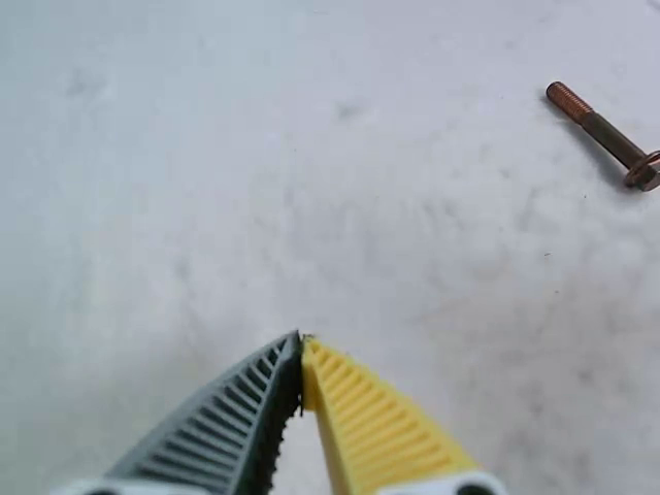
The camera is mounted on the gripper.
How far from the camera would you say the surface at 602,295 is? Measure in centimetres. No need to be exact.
About 19 centimetres.
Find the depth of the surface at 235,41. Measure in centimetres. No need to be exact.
Roughly 28 centimetres from the viewpoint.
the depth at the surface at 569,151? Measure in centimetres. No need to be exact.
The camera is 23 centimetres from the surface at 569,151.
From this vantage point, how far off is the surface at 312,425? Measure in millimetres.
Somewhere near 169 millimetres.
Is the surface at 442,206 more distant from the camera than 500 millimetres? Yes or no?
no
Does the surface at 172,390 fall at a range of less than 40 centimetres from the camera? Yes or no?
yes
